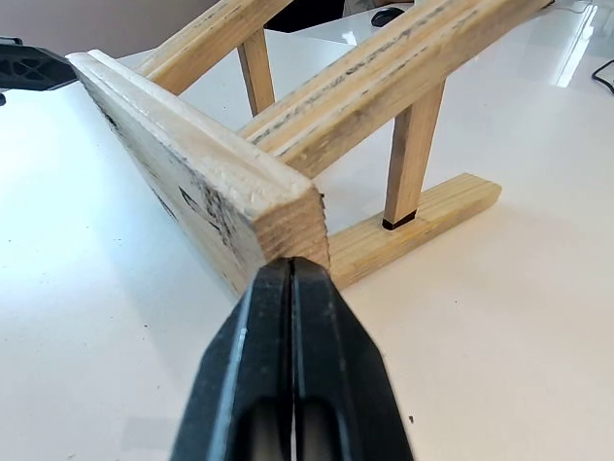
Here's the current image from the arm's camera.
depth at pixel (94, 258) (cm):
24.6
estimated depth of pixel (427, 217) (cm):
23.4
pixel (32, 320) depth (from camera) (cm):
20.4
